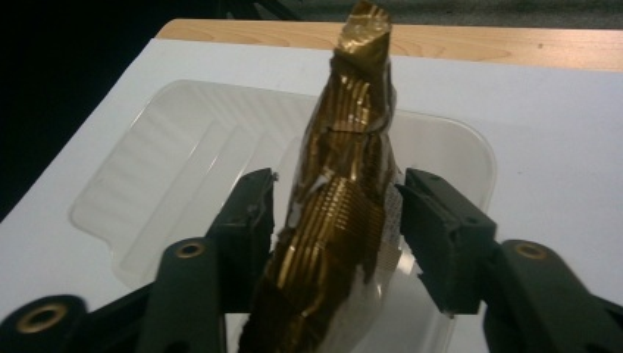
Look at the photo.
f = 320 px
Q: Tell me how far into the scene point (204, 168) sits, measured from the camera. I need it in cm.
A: 24.7 centimetres, roughly.
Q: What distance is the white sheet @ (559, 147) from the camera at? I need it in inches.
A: I'd say 8.1 inches.
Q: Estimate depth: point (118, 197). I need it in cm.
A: Estimated at 23.4 centimetres.
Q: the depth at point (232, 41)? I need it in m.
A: The depth is 0.429 metres.
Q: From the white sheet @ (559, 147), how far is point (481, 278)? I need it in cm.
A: 18.8 centimetres
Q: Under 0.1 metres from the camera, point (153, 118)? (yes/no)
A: No.
